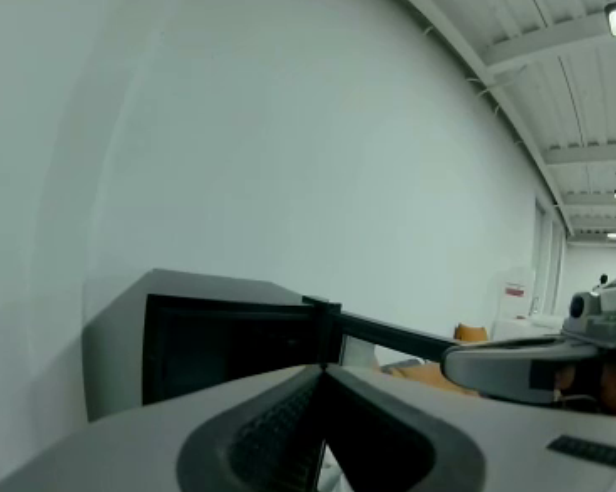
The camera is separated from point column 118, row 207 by 60.5 cm.
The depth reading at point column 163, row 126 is 64.7 cm.
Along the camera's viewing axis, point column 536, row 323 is 209.0 cm out.
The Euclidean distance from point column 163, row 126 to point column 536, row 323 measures 342.1 cm.
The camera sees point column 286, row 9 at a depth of 80.2 cm.
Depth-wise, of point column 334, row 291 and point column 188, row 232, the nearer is point column 188, row 232.
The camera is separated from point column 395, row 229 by 117.2 cm.
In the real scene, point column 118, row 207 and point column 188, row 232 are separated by 21.1 cm, point to point.
